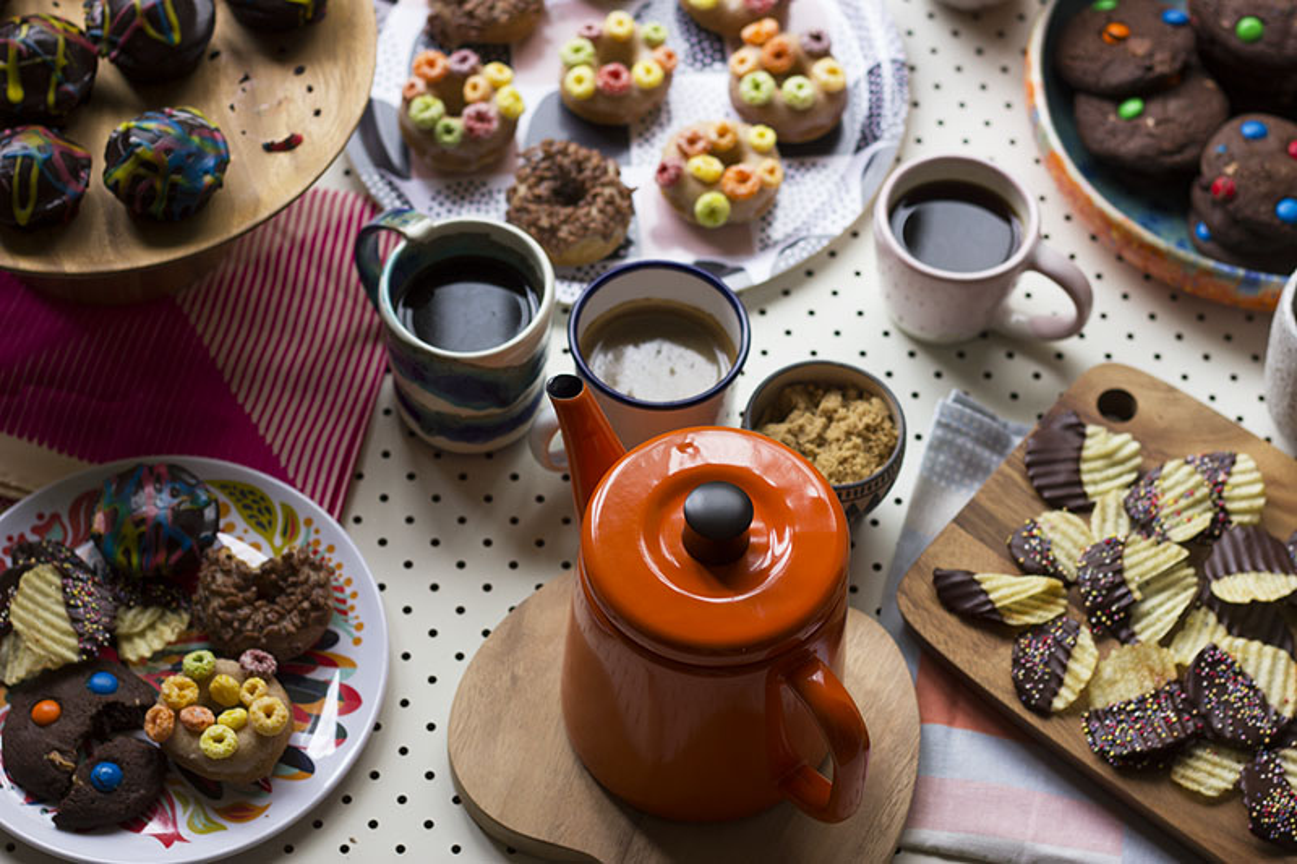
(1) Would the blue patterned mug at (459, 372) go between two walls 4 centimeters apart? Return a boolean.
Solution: false
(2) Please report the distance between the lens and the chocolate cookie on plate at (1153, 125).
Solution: It's roughly 111.4 centimeters from the lens.
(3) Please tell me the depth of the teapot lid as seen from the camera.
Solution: 80.5 centimeters, roughly.
